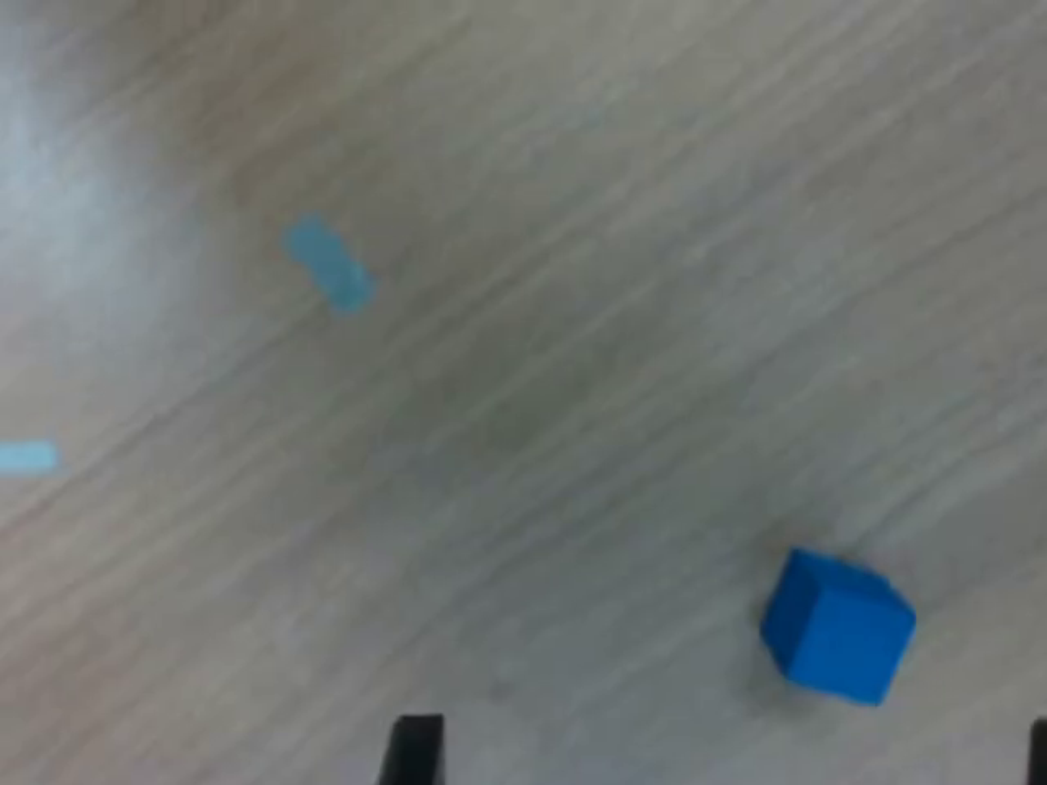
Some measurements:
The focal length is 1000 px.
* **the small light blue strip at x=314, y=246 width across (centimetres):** 1.0
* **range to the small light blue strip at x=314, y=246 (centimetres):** 24.1
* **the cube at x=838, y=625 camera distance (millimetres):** 242
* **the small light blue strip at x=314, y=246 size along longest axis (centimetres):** 2.5
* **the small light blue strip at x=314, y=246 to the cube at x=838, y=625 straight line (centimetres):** 15.6
